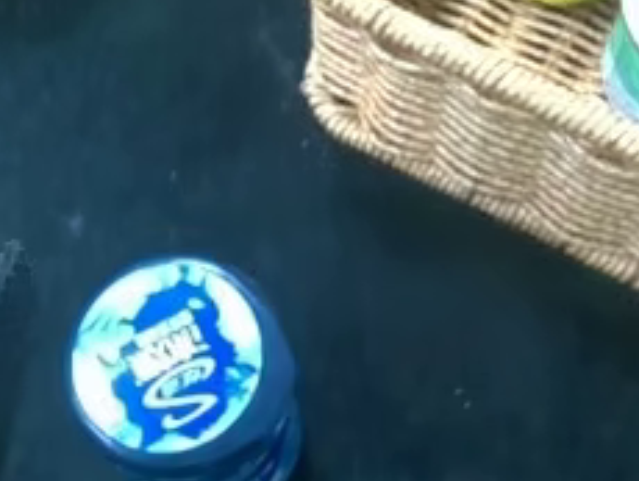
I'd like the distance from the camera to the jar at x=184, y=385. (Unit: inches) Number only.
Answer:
7.4
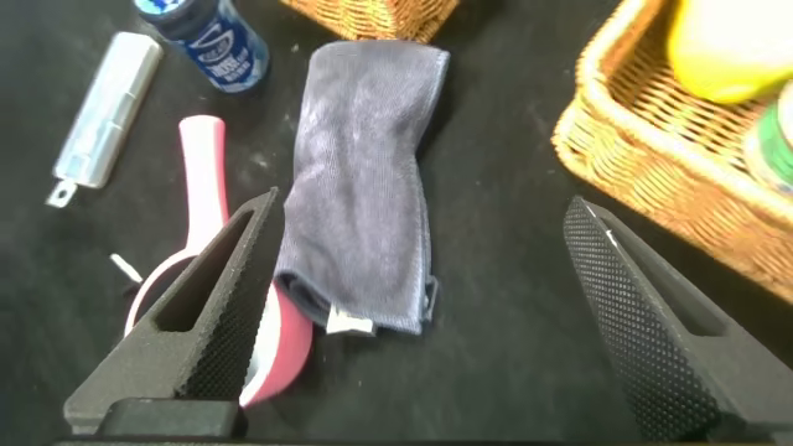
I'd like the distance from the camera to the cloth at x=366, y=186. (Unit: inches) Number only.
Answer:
9.2
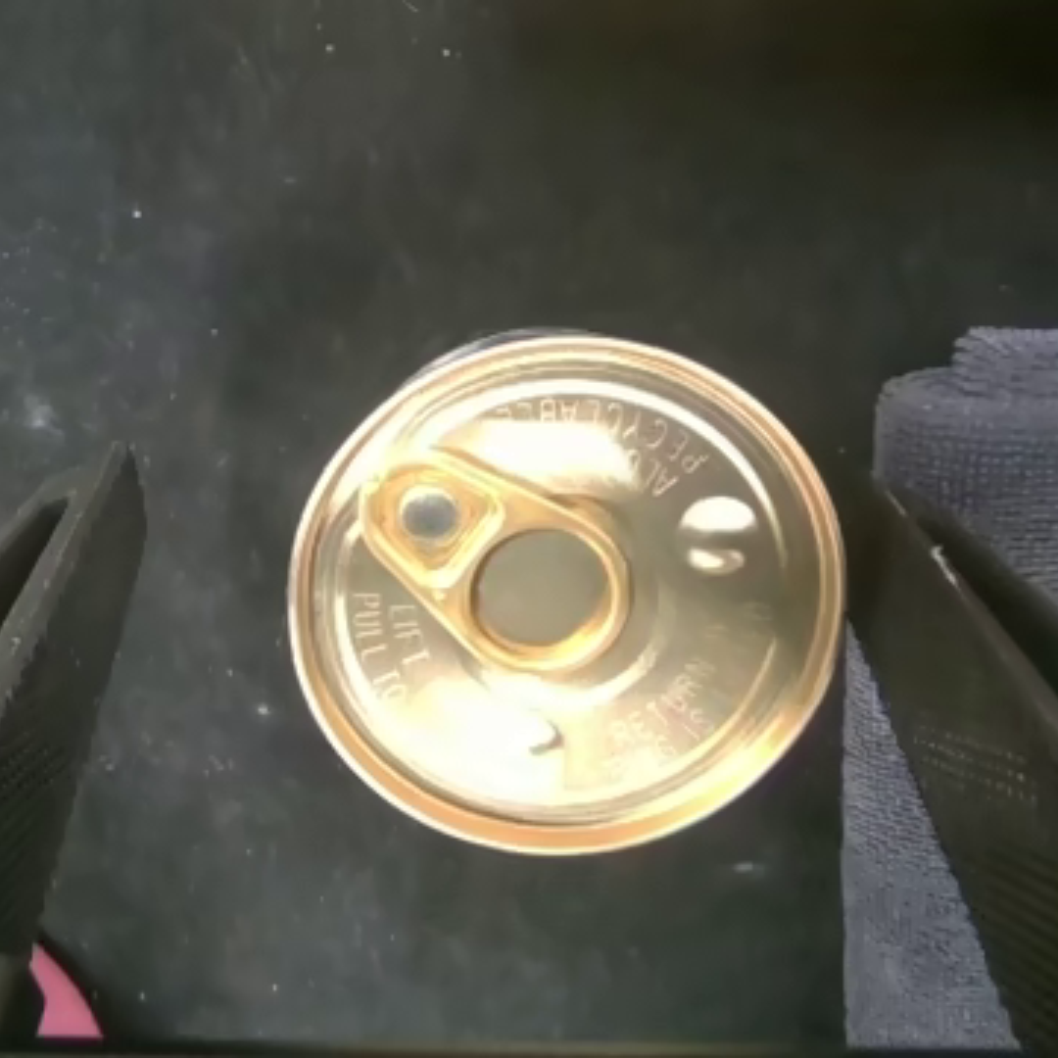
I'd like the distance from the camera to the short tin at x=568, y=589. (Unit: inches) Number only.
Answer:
4.4
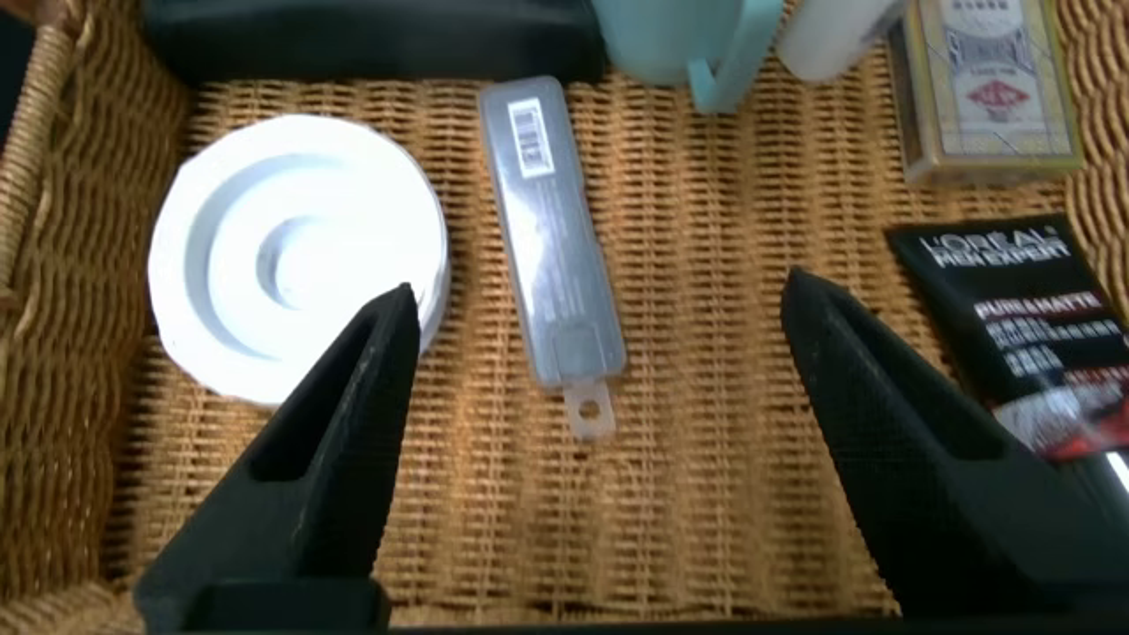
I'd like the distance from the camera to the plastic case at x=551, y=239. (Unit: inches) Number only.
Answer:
8.5
